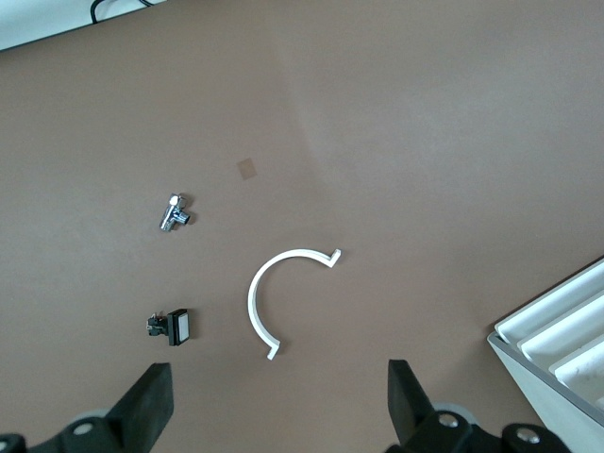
Prompt: Determine if the end effector, advanced 160 mm along its pointing direction, would still be short of the white curved clip. Answer yes or no.
Response: yes

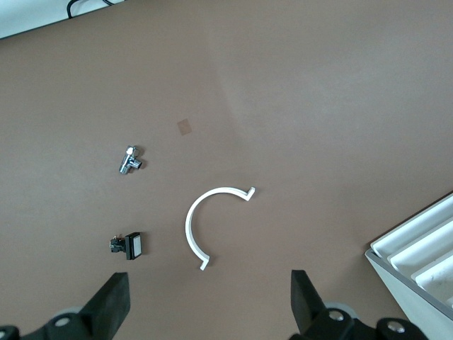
Prompt: Determine if the end effector, advanced 200 mm along its pointing direction, would still be short of the white curved clip. Answer yes or no.
Response: yes

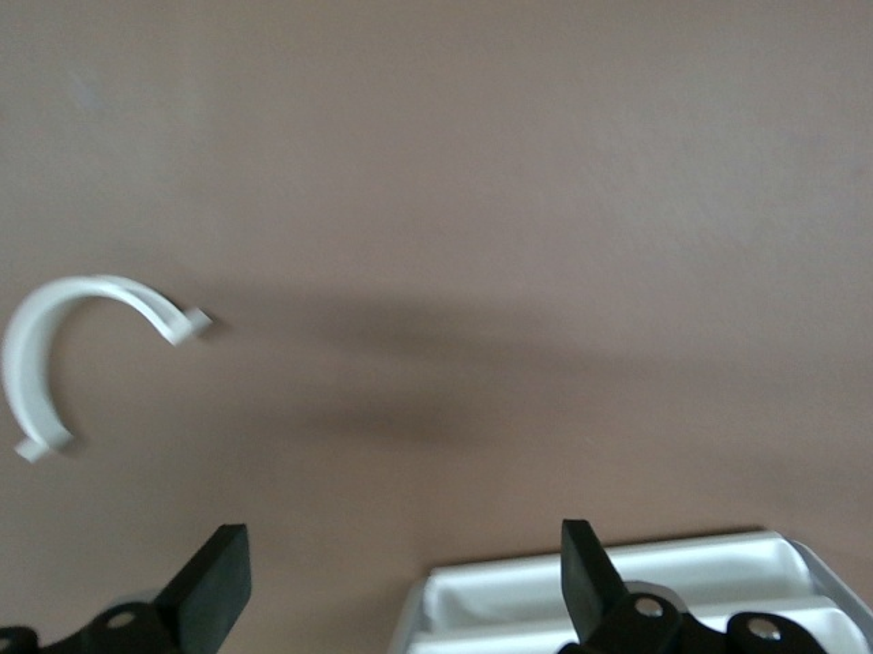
Prompt: Determine if the end effector, advanced 500 mm along its pointing direction, would still be short of the white curved clip. Answer yes or no.
Response: no

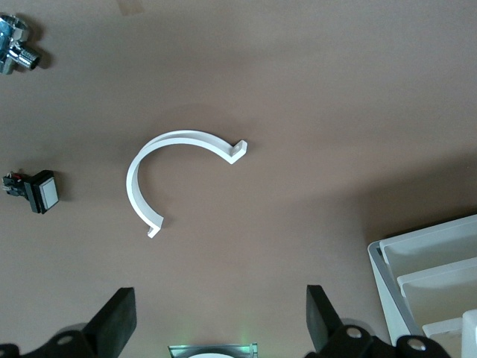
Prompt: Determine if the end effector, advanced 100 mm along its pointing direction, would still be short of the white curved clip seen at (197, 138). Answer yes or no.
Response: yes

